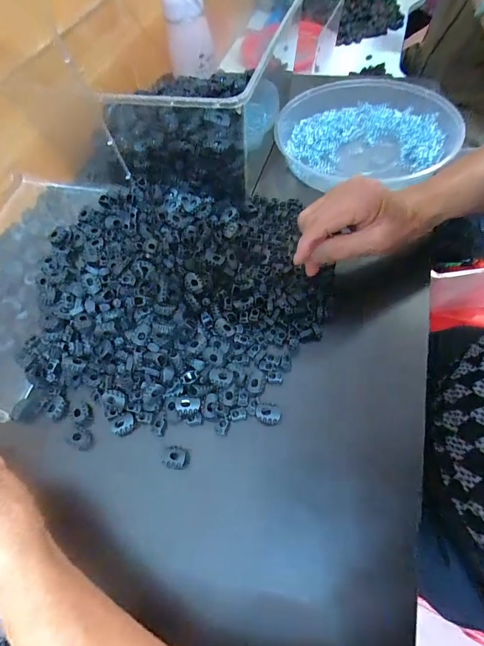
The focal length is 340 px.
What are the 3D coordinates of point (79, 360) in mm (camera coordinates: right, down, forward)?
(-154, 35, 321)

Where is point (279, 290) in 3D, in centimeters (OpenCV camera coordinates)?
(3.9, -3.4, 35.7)

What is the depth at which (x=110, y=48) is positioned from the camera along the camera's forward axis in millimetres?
576

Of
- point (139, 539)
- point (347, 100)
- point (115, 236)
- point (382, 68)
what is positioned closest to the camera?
point (139, 539)

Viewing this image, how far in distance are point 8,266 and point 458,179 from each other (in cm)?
48.7

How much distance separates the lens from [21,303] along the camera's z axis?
1.237 feet

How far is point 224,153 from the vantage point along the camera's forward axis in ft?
1.199

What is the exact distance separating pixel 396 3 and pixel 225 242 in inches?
45.84

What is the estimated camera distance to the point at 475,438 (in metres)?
0.316

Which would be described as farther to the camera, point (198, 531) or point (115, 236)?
point (115, 236)

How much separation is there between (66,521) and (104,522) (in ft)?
0.105

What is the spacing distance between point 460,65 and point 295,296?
2.571ft

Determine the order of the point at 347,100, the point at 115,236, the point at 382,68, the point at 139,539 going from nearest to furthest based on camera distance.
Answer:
1. the point at 139,539
2. the point at 115,236
3. the point at 347,100
4. the point at 382,68

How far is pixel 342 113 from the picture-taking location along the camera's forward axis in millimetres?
515

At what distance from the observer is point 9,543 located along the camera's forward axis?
205 millimetres

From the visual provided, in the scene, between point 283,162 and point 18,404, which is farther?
point 283,162

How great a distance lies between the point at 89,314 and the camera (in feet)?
1.076

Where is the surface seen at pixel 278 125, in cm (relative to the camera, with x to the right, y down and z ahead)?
(5.3, -28.5, 48.9)

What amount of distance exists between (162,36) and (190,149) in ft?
1.117

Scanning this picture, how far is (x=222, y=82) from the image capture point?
408 millimetres

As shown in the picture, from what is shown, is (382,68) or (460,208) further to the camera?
(382,68)

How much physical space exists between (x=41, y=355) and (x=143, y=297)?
11.5 cm

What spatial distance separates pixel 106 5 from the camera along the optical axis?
0.487m
